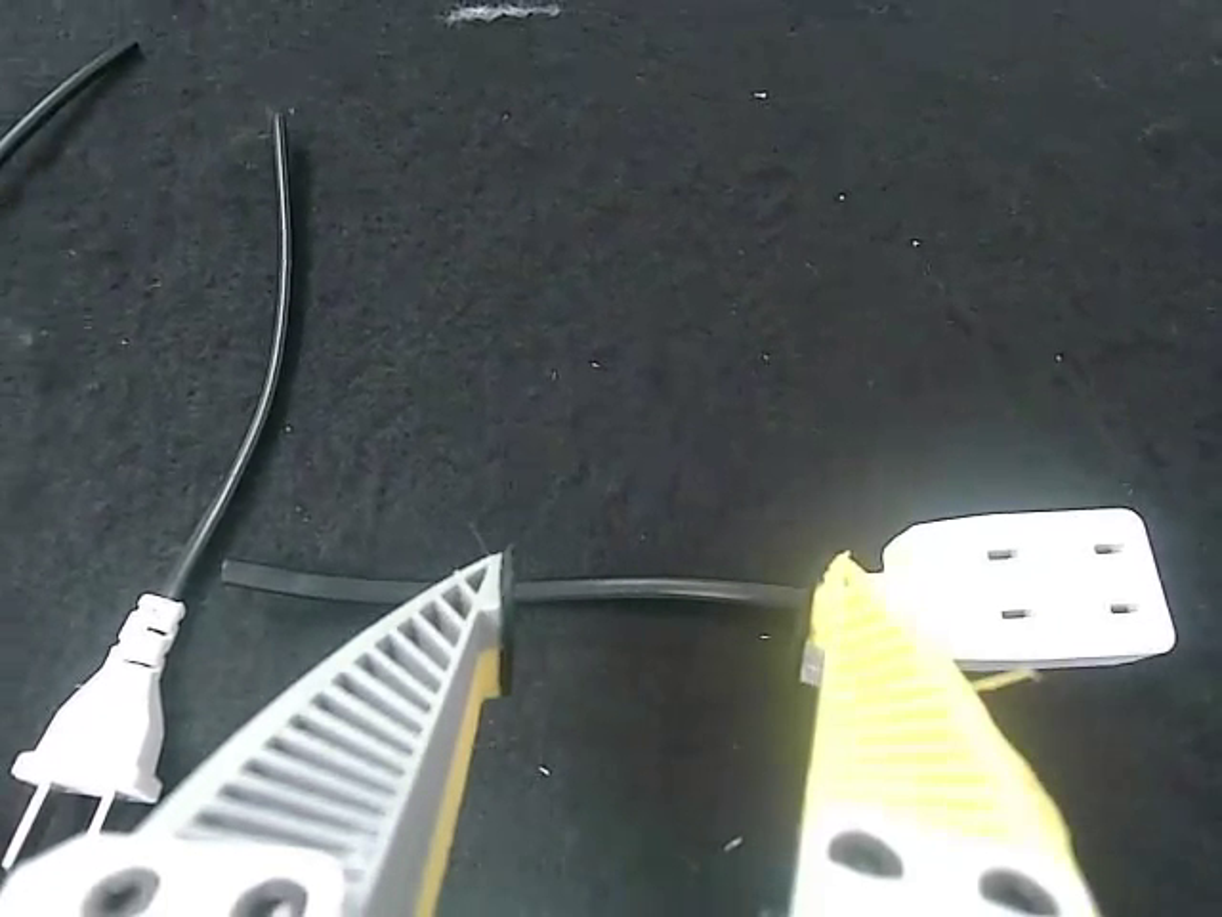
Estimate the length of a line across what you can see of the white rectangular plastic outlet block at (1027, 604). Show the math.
Actual size ~ 3.1 cm
Edge pixels: (1022, 512), (1032, 670)
Apparent size = sqrt((1032 - 1022)**2 + (670 - 512)**2) = 158 px
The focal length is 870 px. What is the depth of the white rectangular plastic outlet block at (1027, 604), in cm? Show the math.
Distance from the camera = focal length * actual size / apparent size = 870 * 3.1 / 158 = 17.1 cm
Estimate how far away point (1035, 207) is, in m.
0.235
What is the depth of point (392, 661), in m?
0.099
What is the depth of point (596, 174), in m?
0.236
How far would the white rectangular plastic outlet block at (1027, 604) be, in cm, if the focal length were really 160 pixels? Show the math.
Distance from the camera = focal length * actual size / apparent size = 160 * 3.1 / 158 = 3.1 cm
